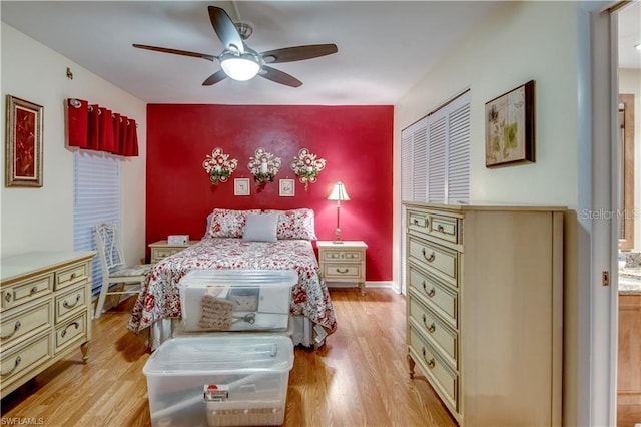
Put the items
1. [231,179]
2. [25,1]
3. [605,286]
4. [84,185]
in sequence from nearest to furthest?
[605,286] → [25,1] → [84,185] → [231,179]

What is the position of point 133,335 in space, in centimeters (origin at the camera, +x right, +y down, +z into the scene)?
(-165, 108, 293)

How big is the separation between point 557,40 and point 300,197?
3311 millimetres

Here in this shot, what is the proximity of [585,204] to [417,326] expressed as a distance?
114 centimetres

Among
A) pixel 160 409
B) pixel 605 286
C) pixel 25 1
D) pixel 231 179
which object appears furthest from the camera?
pixel 231 179

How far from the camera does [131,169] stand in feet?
13.7

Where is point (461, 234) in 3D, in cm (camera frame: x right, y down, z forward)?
(66, 10, 155)

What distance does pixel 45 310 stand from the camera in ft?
6.68

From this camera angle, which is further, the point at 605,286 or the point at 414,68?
the point at 414,68

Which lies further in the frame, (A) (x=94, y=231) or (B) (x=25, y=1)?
(A) (x=94, y=231)

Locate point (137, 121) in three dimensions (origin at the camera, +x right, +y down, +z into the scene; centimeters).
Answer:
(-235, -118, 427)

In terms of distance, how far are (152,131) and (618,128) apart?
15.6 feet

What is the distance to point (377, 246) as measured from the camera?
462cm

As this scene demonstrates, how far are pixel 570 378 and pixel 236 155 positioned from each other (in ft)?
13.3

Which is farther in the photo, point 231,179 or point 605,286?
point 231,179

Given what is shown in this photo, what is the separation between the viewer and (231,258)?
9.64 feet

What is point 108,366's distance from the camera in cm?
239

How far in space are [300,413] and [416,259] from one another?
1.14 metres

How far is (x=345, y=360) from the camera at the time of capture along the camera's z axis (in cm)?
251

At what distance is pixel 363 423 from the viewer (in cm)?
181

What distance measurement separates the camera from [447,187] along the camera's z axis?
3.05 metres

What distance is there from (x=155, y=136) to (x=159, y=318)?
9.33 feet

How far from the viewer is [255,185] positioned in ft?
14.8
